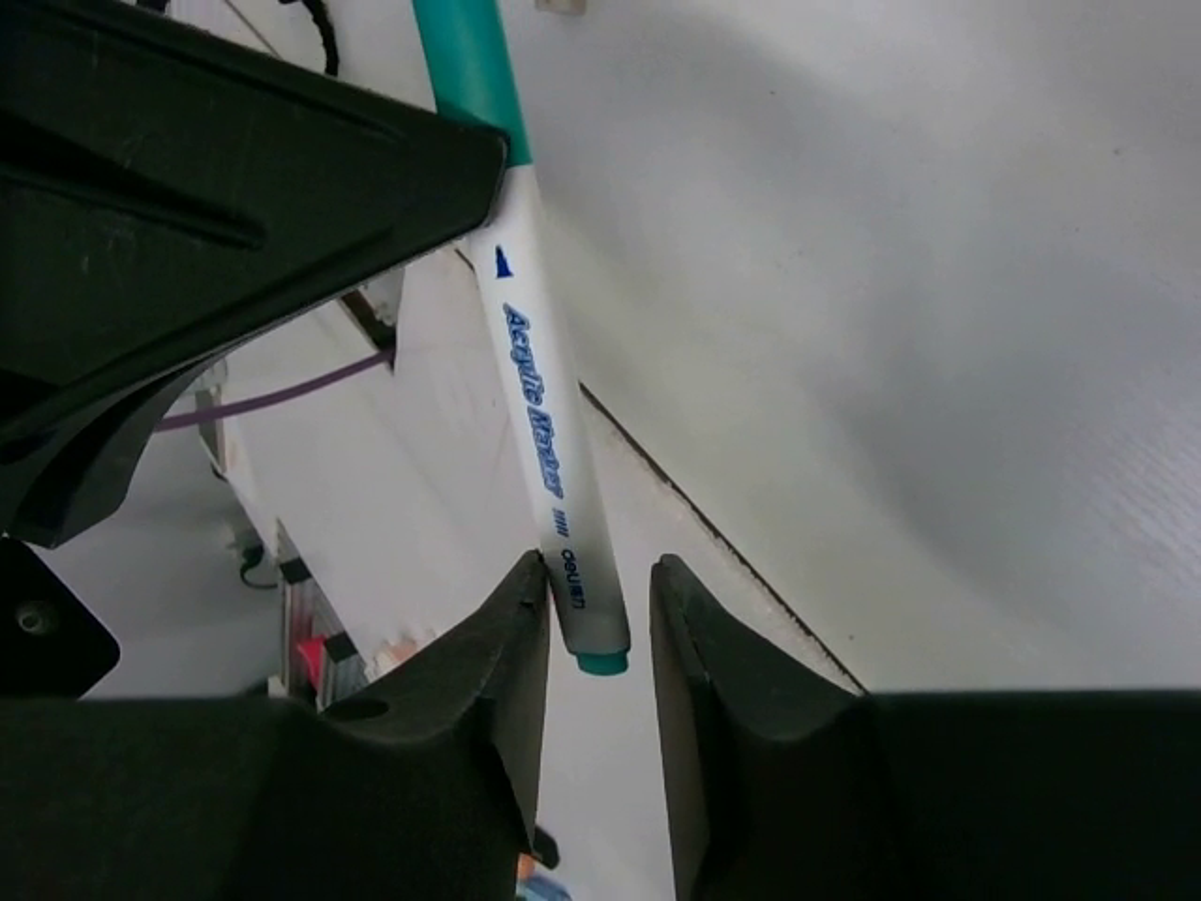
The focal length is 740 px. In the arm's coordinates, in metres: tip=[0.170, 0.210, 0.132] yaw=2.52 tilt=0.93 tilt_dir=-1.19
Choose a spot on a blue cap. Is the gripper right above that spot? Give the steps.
Blue cap: at (597, 665)
Where the gripper would land: (940, 404)
Gap right in the image: about 0.011 m, ignoring height (the point only appears left of the landing spot because of the viewpoint)
Gap up in the image: about -0.013 m
Image right, in the arm's axes = (cos(yaw), sin(yaw)) = (cos(2.52), sin(2.52)) = (-0.813, 0.582)
Image up, in the arm's axes = (-sin(yaw), cos(yaw)) = (-0.582, -0.813)
Move = gap right * image right + gap up * image up = 0.011 * (-0.813, 0.582) + (-0.013) * (-0.582, -0.813) = (-0.001, 0.017) m
Goal = tip + move = (0.170, 0.210) + (-0.001, 0.017) = (0.169, 0.227) m
Length of the move = sqrt((-0.001)^2 + 0.017^2) = 0.017 m
Lined up (within 0.02 m)? 0.017 < 0.02, so yes
